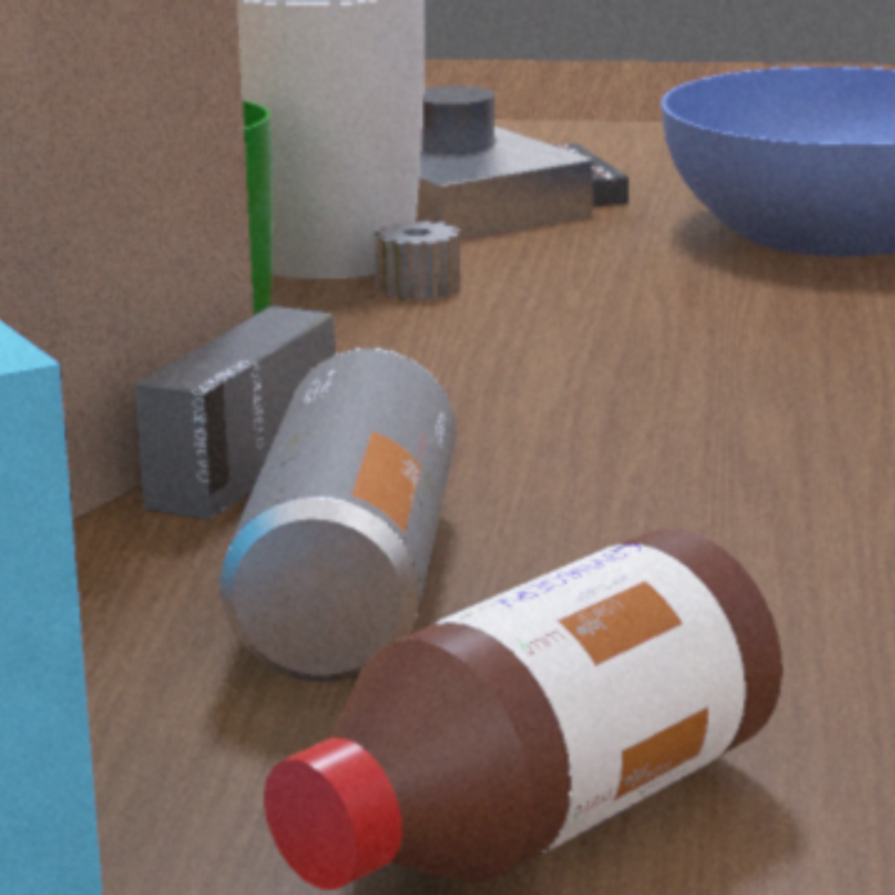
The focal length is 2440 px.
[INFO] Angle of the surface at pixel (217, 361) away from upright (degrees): 90
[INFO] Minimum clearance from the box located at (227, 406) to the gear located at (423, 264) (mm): 151
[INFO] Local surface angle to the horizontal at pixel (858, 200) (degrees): 66
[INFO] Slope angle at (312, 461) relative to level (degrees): 11
